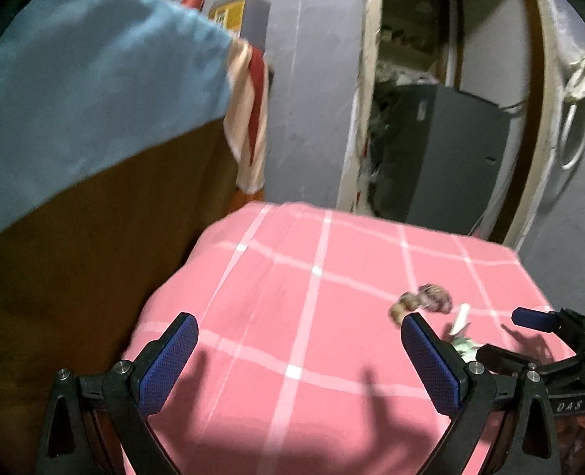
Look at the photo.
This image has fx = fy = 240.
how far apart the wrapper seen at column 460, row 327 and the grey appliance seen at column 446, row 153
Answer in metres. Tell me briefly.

Roughly 0.99 m in a straight line.

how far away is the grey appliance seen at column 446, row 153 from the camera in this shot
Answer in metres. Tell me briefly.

About 0.86 m.

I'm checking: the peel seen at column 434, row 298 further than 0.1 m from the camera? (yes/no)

yes

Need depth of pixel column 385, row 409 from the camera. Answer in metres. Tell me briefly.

0.12 m from the camera.

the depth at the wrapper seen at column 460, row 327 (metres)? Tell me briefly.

Close to 0.15 m.

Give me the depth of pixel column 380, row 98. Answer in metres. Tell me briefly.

It's roughly 1.27 m from the lens.

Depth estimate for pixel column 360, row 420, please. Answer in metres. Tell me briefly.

The depth is 0.11 m.

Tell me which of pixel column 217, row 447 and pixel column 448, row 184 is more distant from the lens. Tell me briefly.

Probably pixel column 448, row 184.

